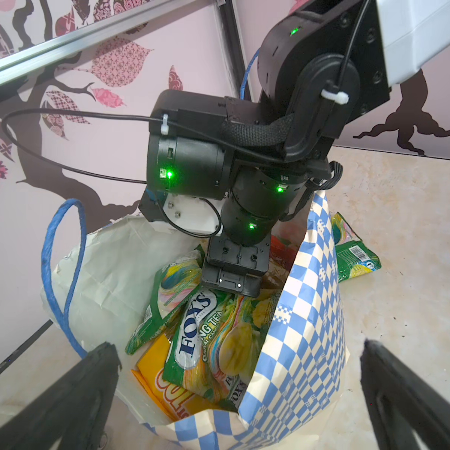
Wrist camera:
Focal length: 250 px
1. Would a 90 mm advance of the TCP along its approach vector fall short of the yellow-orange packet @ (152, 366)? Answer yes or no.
Yes.
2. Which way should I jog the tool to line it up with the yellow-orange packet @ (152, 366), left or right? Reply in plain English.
With respect to the fingers, the yellow-orange packet @ (152, 366) is located on the left.
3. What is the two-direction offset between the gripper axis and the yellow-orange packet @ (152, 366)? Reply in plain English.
The sideways and vertical offset from the gripper's axis to the yellow-orange packet @ (152, 366) is 102 mm to the left and 207 mm down.
